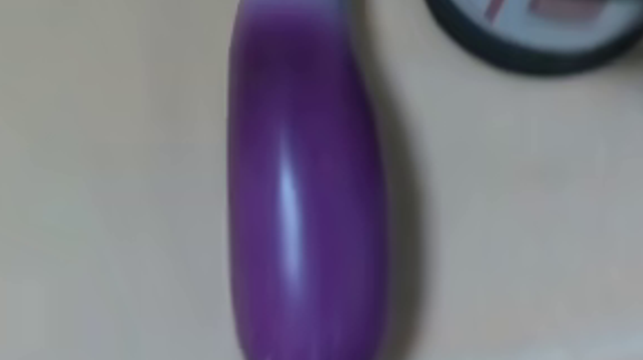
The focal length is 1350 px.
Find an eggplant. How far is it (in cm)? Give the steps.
Pixel: (305, 193)
Edges: (227, 127), (375, 122)
Size in pixels = sqrt((375 - 227)**2 + (127 - 122)**2) = 148 px
Physical size ~ 4.5 cm
Depth = focal length * physical size / size in pixels = 1350 * 4.5 / 148 = 41.0 cm
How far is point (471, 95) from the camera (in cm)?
44.7
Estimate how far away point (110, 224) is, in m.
0.43
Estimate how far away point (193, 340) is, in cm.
42.0
